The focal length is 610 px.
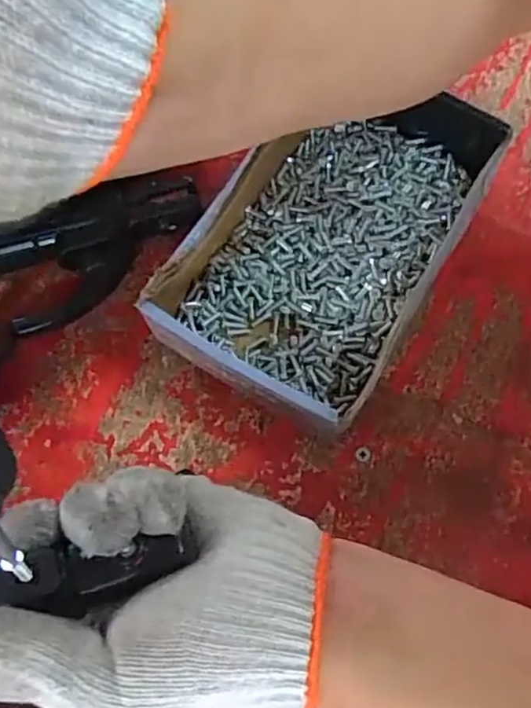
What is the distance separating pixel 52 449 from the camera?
0.342 m

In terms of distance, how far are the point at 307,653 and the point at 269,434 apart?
0.141m

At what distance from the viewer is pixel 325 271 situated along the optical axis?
356 millimetres

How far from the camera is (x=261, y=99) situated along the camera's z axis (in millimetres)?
169

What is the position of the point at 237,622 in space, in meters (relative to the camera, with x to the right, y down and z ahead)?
(-0.009, 0.092, 0.208)

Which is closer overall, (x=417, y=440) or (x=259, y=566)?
(x=259, y=566)

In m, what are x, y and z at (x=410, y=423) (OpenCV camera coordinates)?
(0.080, 0.039, 0.337)

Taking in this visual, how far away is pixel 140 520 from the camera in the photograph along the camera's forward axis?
0.224 meters

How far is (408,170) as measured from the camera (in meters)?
0.372

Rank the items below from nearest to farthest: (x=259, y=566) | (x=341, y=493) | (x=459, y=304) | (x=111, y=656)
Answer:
1. (x=111, y=656)
2. (x=259, y=566)
3. (x=341, y=493)
4. (x=459, y=304)

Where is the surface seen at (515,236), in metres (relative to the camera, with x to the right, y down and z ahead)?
(0.154, -0.073, 0.374)

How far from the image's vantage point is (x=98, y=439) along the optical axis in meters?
0.343

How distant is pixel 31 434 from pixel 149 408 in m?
0.066

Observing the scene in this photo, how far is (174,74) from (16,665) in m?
0.184

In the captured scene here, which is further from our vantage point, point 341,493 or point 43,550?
point 341,493

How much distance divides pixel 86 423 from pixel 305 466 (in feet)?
0.408

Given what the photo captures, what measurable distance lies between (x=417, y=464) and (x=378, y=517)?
36 millimetres

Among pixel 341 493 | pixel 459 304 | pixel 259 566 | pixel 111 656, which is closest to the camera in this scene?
pixel 111 656

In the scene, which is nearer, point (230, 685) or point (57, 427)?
point (230, 685)

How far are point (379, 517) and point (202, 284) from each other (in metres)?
0.164

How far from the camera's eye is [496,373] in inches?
13.59

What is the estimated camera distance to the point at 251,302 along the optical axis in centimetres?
35.7

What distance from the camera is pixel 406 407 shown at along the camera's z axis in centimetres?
33.9
